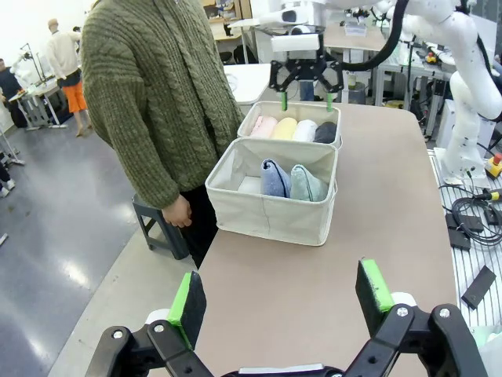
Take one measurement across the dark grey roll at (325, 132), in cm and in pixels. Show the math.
Real size ≈ 6.2 cm
Endpoints: (315, 130), (335, 134)
Apparent size = √((335 − 315)² + (134 − 130)²) = 20 px
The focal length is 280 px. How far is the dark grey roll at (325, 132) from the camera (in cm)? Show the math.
Distance = focal length × real size ÷ apparent size = 280 × 6.2 ÷ 20 = 86.8 cm
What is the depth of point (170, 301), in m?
1.51
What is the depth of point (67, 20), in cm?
376.0
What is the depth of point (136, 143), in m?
0.58
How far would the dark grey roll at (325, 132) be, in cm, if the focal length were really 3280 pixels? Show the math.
Distance = focal length × real size ÷ apparent size = 3280 × 6.2 ÷ 20 = 1016.8 cm
